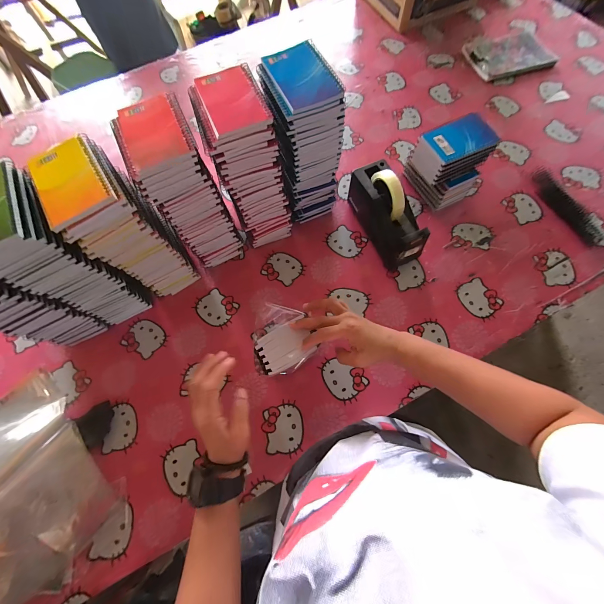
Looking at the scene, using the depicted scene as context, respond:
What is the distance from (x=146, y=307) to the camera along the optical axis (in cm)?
54.4

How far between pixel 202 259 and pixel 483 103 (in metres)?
0.844

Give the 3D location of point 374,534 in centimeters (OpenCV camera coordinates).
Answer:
(5.5, 17.6, 19.6)

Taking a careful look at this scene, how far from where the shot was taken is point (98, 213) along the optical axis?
33.8 cm

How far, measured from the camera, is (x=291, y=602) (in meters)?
0.177

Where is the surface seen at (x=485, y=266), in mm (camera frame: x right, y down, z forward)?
(385, -74, 544)

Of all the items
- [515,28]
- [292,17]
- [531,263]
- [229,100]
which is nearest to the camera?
[229,100]

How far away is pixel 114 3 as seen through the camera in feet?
3.743

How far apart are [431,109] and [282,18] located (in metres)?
0.686

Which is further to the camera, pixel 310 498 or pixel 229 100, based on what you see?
pixel 229 100

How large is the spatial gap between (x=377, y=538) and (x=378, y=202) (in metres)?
0.504

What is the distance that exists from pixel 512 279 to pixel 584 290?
0.441 ft

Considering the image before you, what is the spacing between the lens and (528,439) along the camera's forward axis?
0.311m

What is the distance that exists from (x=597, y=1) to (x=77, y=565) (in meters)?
2.786

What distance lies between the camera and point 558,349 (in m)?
1.248

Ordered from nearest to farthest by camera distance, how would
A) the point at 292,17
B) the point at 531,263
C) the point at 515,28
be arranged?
the point at 531,263
the point at 515,28
the point at 292,17

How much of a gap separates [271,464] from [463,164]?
2.237 ft

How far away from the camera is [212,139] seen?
35.7cm

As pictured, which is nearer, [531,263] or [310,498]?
[310,498]

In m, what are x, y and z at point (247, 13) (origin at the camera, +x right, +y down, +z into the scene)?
(-0.360, -1.917, 1.717)

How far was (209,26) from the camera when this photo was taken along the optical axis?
1714 millimetres

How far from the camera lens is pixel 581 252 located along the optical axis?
0.540 metres
